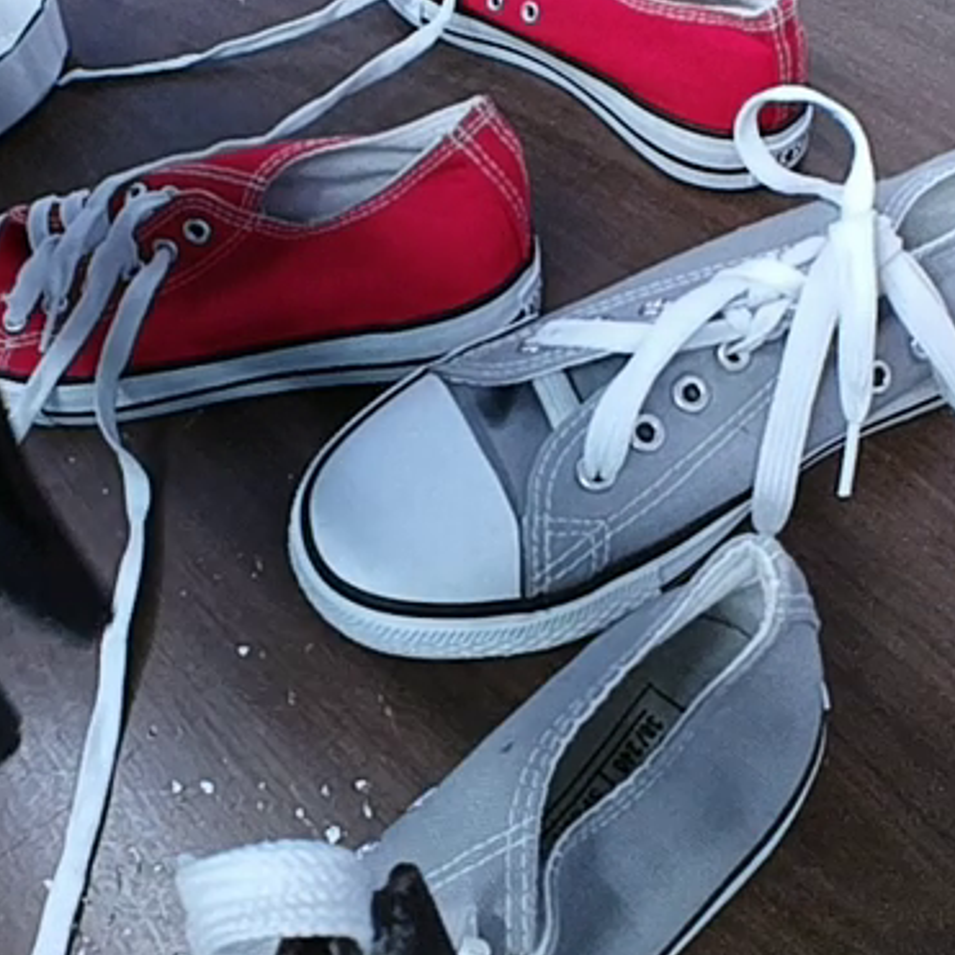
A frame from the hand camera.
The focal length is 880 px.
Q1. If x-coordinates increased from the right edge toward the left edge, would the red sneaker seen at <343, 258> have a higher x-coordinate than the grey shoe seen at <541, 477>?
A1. yes

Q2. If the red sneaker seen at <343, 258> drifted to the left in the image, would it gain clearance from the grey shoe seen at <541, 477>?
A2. yes

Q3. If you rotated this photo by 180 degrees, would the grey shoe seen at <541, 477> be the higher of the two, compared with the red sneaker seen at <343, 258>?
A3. yes

